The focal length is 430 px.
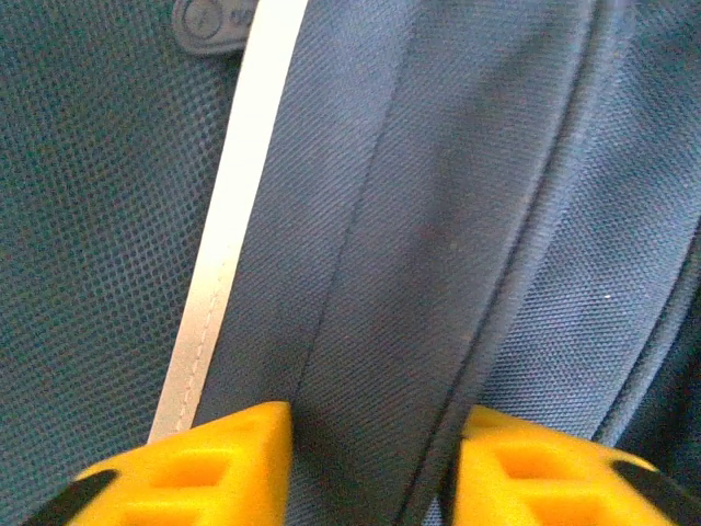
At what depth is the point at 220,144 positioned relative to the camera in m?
0.086

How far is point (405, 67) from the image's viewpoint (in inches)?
3.02

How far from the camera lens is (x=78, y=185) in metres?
0.092

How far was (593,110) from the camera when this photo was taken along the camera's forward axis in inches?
2.53

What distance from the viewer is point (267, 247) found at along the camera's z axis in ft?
0.279

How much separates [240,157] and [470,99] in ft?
0.145

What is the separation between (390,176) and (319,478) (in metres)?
0.061

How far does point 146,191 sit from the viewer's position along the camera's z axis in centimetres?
9.0

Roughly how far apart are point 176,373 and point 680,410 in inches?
4.19

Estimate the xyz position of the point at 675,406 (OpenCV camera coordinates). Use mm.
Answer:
(66, 29, 87)

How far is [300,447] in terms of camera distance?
0.087 meters

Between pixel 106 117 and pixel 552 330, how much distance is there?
10.3cm

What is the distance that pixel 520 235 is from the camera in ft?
0.217

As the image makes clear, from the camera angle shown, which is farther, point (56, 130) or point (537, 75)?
point (56, 130)

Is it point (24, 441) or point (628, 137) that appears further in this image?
point (24, 441)

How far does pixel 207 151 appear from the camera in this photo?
0.087 meters

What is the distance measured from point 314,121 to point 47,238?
0.067 metres

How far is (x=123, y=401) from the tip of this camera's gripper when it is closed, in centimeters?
5.5

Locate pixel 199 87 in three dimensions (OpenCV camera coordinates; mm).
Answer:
(-31, -36, 86)

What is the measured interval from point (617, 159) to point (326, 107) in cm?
5.6

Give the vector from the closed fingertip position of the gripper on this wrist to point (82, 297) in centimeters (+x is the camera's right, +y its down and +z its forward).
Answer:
(-6.2, -2.7, 0.1)

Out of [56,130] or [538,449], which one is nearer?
[538,449]

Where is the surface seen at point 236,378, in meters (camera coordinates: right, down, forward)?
(-0.025, 0.024, 0.090)

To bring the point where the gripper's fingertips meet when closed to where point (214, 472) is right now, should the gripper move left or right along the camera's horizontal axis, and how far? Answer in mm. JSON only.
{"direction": "left", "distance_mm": 25}
